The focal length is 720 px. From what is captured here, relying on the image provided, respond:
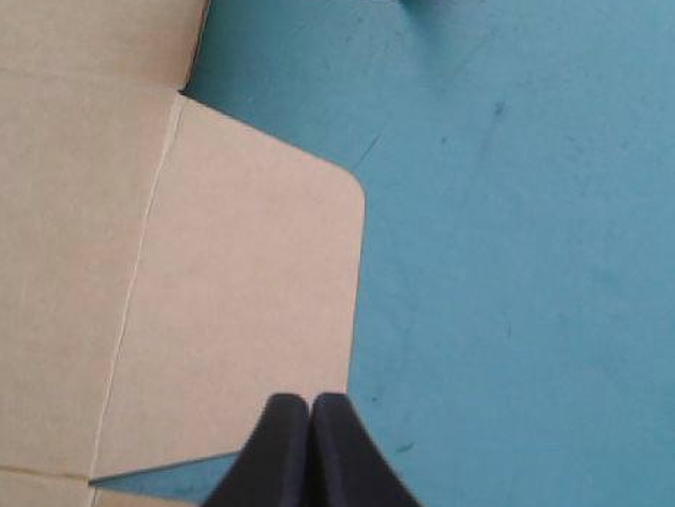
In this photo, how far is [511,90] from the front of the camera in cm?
39.1

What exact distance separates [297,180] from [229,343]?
89 millimetres

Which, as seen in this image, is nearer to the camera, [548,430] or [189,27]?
[548,430]

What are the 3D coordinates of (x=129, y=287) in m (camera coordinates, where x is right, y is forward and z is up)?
(-0.092, 0.317, -0.015)

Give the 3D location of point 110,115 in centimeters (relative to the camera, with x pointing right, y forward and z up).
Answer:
(-11.3, 35.5, 6.9)

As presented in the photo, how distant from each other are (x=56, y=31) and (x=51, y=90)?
0.038 metres

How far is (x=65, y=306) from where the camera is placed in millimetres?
310

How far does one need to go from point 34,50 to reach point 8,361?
0.165m

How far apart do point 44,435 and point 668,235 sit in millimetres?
299

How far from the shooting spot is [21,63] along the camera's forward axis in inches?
14.22

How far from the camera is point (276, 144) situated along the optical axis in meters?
0.359

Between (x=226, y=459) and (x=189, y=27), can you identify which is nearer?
(x=226, y=459)

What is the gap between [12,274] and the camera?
1.029 feet

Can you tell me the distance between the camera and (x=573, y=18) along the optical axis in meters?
0.419

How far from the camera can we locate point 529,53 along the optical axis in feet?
1.324

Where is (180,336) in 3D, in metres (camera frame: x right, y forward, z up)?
(-0.068, 0.311, -0.036)

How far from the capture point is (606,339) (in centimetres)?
33.4

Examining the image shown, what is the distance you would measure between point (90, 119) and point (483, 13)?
0.732 feet

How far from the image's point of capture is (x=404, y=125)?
37.3 cm

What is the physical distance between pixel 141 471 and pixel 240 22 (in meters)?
0.237
